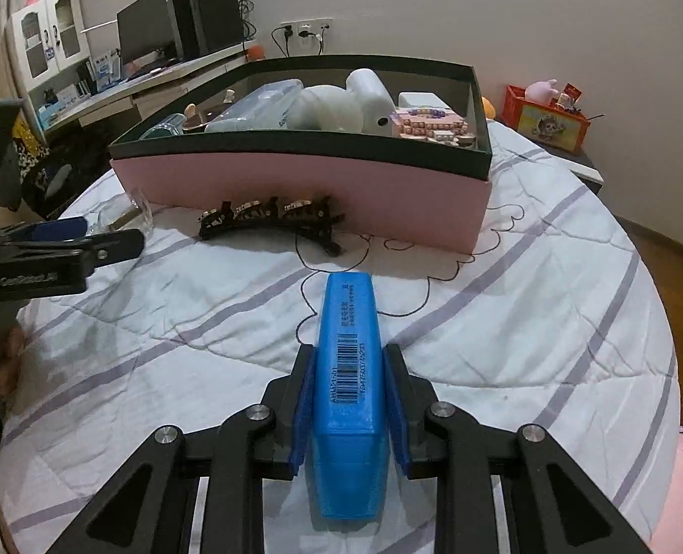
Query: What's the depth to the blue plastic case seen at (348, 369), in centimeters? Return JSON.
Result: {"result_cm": 10.1}
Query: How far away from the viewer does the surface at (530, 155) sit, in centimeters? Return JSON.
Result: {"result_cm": 22.2}
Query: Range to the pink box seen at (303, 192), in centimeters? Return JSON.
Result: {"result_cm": 15.9}
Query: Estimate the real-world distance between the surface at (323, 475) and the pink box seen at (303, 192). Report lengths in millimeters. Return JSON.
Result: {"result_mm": 133}
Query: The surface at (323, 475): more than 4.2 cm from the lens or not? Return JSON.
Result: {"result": true}
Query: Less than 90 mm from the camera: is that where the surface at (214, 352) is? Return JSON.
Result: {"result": false}
